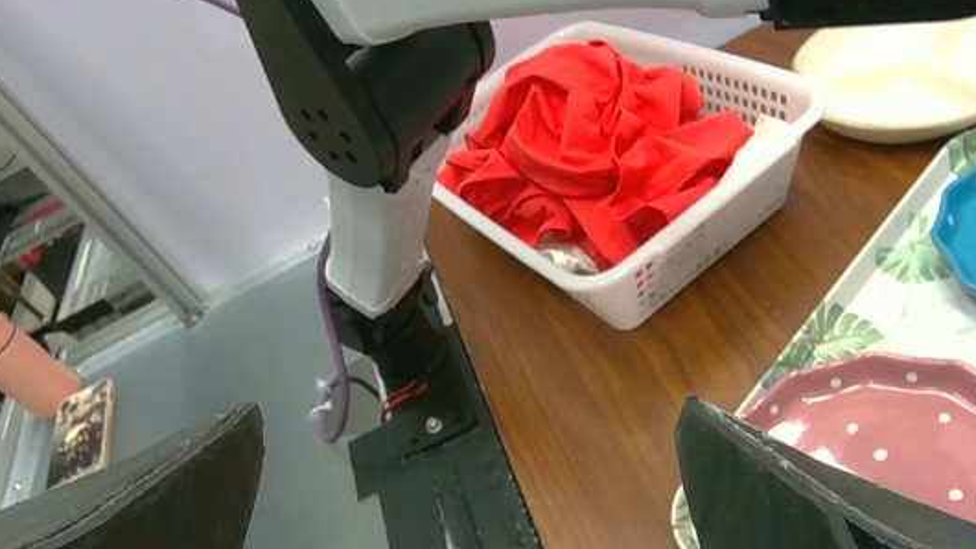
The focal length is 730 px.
Input: my fingertips and the pink plate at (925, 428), less than 22 cm apart? (Y/N)
Output: N
Input: Measure the gap from the fingertips to the basket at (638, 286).
Output: 42.1 cm
